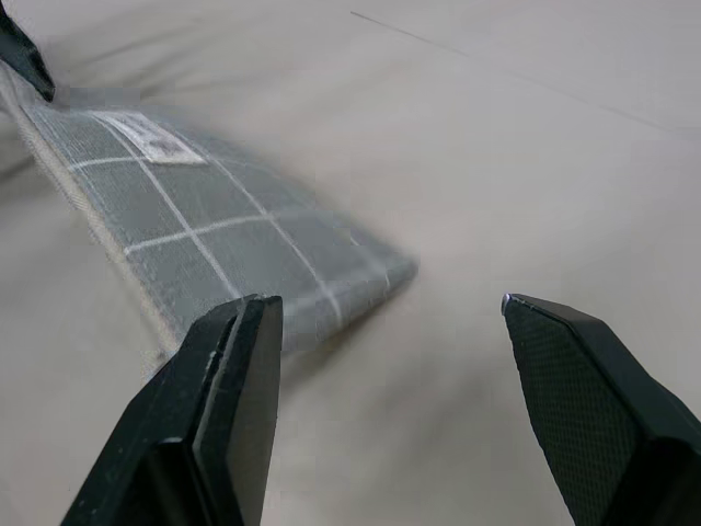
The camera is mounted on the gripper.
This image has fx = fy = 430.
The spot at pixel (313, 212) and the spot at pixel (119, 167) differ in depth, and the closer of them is the spot at pixel (119, 167).
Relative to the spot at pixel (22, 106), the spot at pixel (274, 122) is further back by 112 mm.
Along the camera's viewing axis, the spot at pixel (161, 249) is 137 mm out.
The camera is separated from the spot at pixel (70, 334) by 199 mm.
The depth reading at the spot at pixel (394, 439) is 149 mm.
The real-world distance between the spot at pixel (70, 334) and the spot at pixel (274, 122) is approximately 165 mm.
